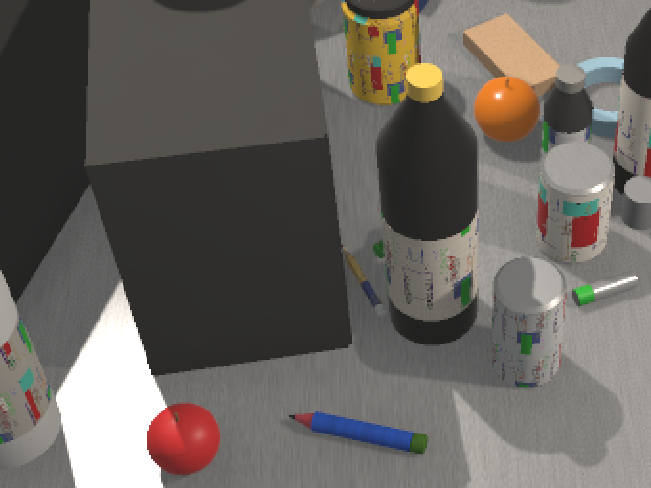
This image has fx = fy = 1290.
[request] From the viewpoint of this shot, is the jar seen at column 381, row 33 under 3 feet away? Reply YES or NO.
[reply] NO.
[request] In this picture, how far from the camera is the spot at column 6, row 467 in feet?
[reply] Around 4.0 feet.
[request] Okay, the spot at column 395, row 177 versus the spot at column 43, row 131: which one's closer to the camera?
[reply] The nearer one is the spot at column 395, row 177.
[request] Estimate the distance from the camera to the spot at column 588, row 215. I need it in feet.
[reply] Roughly 4.1 feet.
[request] Give the depth of the spot at column 479, row 125 relative to the camera. I need it in feet.
[reply] Approximately 4.6 feet.
[request] How far off is the spot at column 628, row 253 from whoever took this picture in feet?
[reply] I'd estimate 4.3 feet.
[request] What's the camera's distance to the spot at column 389, row 41 in feet?
[reply] 4.6 feet or so.
